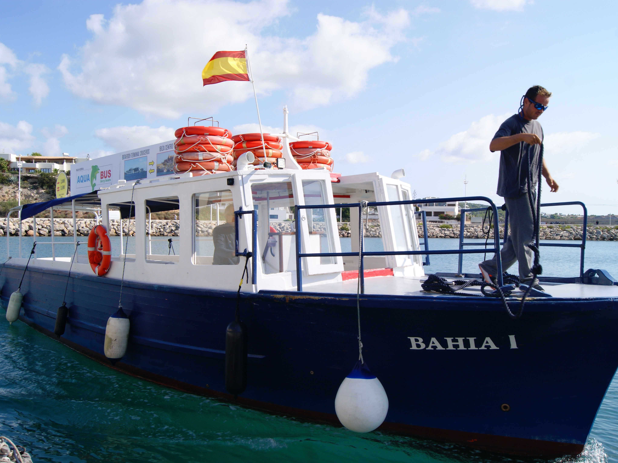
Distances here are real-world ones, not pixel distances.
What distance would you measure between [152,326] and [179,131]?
8.53 feet

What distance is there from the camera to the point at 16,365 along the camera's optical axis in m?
7.41

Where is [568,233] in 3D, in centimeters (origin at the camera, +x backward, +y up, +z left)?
(-6029, -25, -3582)

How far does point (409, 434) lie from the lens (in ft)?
14.1

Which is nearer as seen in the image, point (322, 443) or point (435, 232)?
point (322, 443)

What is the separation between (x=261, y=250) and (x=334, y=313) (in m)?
1.66

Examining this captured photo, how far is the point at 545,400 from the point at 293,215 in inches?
148

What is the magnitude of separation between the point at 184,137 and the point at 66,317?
13.2 feet

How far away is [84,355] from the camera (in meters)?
7.73

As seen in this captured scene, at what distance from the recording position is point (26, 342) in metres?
8.80

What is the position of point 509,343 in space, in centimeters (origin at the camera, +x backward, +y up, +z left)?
(-379, -97, -173)

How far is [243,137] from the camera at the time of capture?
657 centimetres

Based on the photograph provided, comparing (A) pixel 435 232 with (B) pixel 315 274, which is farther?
(A) pixel 435 232

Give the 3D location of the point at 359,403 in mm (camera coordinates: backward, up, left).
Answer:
(-3683, -1439, -421)

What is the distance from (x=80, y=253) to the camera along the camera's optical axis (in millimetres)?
8322

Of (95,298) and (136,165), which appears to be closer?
(95,298)

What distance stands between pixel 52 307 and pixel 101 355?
2109 mm

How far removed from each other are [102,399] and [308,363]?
126 inches

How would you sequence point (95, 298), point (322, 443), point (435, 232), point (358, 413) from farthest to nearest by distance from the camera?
point (435, 232), point (95, 298), point (322, 443), point (358, 413)

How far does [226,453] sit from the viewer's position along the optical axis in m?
4.54

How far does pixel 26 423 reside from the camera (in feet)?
17.4

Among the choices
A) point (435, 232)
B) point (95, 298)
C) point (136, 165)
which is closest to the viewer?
point (95, 298)

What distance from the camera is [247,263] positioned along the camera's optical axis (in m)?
4.79
